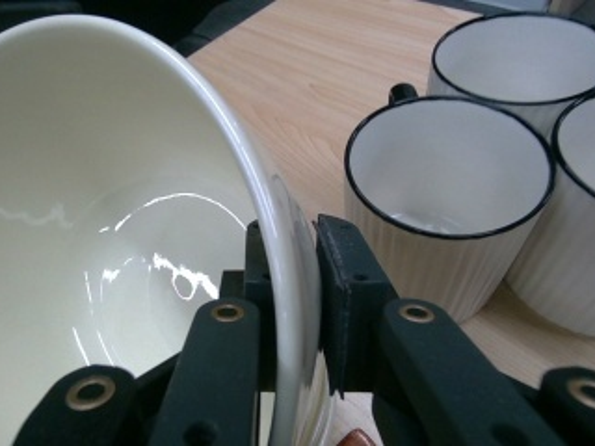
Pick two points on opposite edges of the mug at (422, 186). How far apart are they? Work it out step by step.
Real span ~ 8.4 cm
Endpoints: (348, 146), (523, 240)
Span in pixels = sqrt((523 - 348)**2 + (240 - 146)**2) = 199 px
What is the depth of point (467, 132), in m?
0.201
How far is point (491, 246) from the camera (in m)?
0.156
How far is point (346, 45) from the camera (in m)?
0.420
